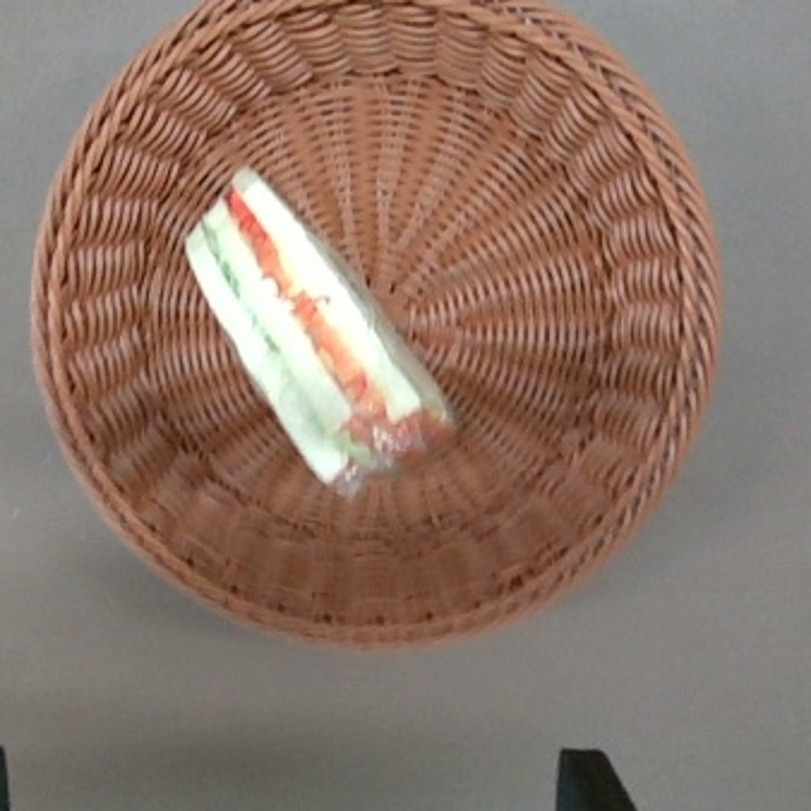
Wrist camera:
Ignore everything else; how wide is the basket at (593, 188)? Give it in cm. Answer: 29.0 cm
